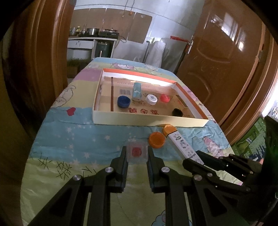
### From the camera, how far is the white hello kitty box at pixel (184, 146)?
The white hello kitty box at pixel (184, 146) sits about 6.2 inches away.

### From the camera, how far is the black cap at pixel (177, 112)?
The black cap at pixel (177, 112) sits about 10.7 inches away.

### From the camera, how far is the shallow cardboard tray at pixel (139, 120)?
The shallow cardboard tray at pixel (139, 120) sits about 8.0 inches away.

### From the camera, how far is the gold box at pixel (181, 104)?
The gold box at pixel (181, 104) sits about 12.4 inches away.

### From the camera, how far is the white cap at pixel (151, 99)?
The white cap at pixel (151, 99) sits about 10.7 inches away.

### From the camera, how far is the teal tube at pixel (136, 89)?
The teal tube at pixel (136, 89) sits about 11.3 inches away.

